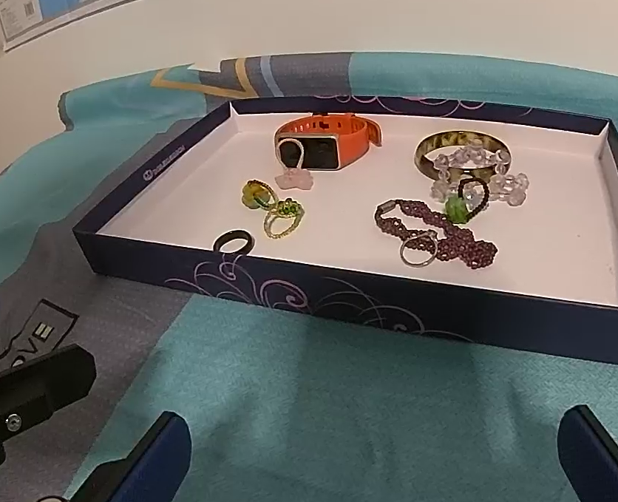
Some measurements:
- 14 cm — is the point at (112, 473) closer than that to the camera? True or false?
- true
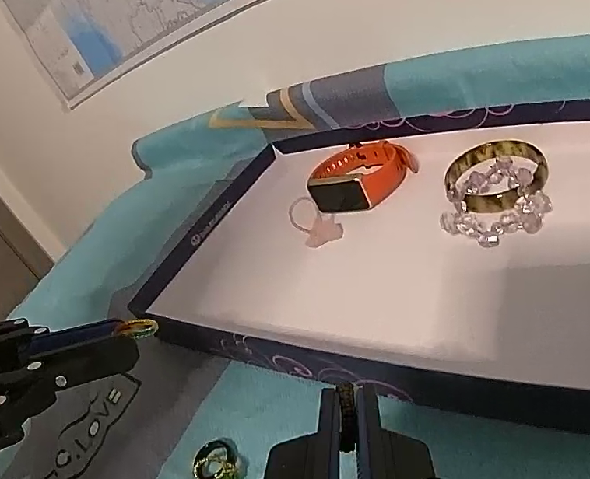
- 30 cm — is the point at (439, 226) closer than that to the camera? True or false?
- true
